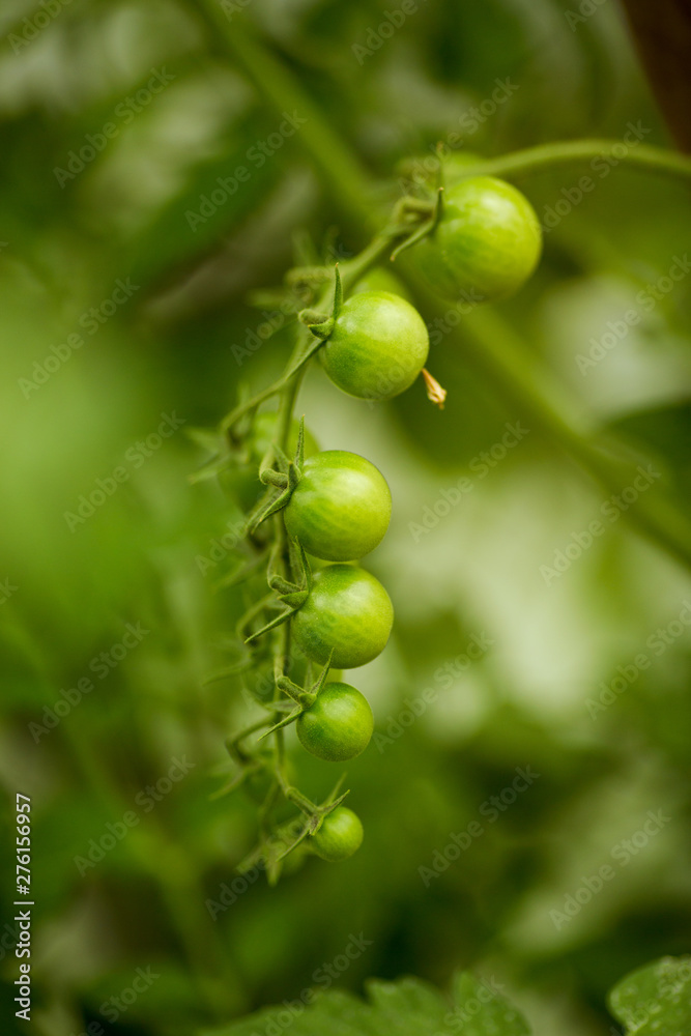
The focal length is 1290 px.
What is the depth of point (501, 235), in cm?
25.4
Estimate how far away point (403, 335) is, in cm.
23.4
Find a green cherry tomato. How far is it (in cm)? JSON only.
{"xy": [481, 241], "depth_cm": 25.2}
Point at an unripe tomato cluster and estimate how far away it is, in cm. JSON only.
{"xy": [347, 483], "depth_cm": 22.8}
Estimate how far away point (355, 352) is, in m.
0.232
